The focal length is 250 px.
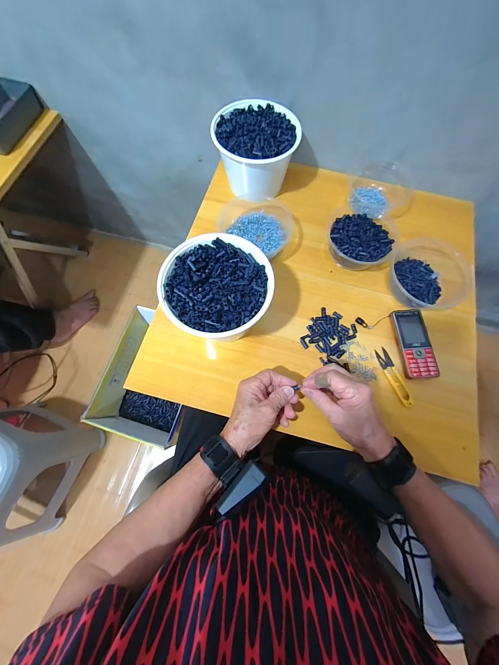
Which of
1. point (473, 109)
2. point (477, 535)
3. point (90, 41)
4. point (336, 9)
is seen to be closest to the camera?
point (477, 535)

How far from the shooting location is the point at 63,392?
95.0 centimetres

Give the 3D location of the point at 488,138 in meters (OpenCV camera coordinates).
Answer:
(0.461, -0.374, 0.466)

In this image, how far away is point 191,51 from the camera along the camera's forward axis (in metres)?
0.466

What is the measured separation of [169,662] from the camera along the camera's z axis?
18.1 cm

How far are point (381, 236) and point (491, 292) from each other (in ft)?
2.860

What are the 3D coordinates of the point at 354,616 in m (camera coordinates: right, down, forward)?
(0.096, 0.255, 0.223)

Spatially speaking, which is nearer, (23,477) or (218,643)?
(218,643)

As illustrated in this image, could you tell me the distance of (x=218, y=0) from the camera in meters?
0.405

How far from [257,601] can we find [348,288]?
46.6 centimetres

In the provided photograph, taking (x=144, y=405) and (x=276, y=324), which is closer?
(x=276, y=324)

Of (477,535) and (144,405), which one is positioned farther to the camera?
(144,405)

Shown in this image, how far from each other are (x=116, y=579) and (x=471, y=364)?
608mm

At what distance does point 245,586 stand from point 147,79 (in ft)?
2.764

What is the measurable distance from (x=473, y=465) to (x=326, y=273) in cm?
41.0

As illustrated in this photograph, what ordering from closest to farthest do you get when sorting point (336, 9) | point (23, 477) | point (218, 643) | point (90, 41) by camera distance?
point (218, 643) < point (336, 9) < point (90, 41) < point (23, 477)

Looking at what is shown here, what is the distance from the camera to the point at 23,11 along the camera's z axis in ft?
1.624

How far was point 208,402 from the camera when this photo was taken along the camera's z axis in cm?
42.8

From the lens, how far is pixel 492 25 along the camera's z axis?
33.9 cm

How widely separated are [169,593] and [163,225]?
1.057 m

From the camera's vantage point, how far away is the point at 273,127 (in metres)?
0.482

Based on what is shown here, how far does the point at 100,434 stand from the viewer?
0.869 meters

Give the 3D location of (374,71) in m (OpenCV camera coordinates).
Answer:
(0.220, -0.456, 0.430)
